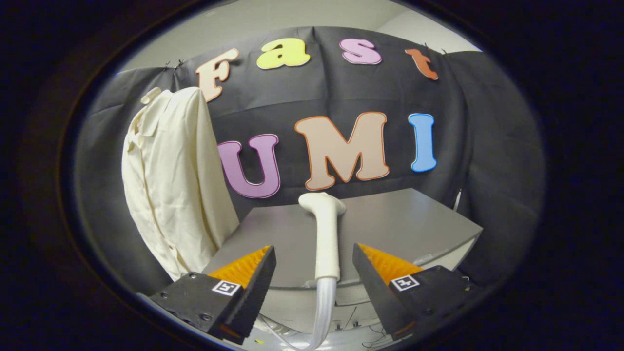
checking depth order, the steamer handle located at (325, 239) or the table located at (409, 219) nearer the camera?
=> the steamer handle
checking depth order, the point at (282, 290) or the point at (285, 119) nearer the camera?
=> the point at (282, 290)
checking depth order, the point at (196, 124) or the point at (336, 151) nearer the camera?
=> the point at (196, 124)
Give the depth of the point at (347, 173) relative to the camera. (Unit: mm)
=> 616 mm
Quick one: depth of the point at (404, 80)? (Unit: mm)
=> 505 mm
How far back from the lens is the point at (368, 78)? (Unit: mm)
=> 508 mm
